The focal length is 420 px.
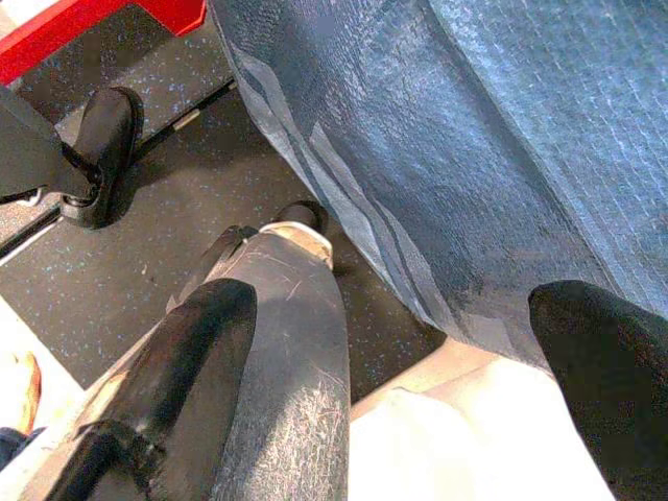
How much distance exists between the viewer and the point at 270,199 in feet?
1.982

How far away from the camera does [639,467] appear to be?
6.8cm

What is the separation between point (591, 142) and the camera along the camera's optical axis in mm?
99

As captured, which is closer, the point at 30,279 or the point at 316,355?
the point at 316,355

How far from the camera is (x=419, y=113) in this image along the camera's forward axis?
0.143 metres

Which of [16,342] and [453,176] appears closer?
[453,176]

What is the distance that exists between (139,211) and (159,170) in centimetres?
6.5

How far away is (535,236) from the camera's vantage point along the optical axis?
136 millimetres

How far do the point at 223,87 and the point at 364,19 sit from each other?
48.6 cm

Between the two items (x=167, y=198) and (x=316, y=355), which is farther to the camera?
(x=167, y=198)

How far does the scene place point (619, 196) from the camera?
102 millimetres

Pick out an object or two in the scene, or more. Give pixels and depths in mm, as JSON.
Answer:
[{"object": "dark speckled floor", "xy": [136, 240], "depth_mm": 602}]

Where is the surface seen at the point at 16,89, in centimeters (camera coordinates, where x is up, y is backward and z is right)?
(20.7, -55.4, -41.8)

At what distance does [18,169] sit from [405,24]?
36.2cm

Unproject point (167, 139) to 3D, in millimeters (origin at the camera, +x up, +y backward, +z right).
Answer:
(149, -583, -231)

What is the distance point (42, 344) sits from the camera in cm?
62.3

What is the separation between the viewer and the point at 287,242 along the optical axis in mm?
225

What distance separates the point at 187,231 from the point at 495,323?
49.4cm
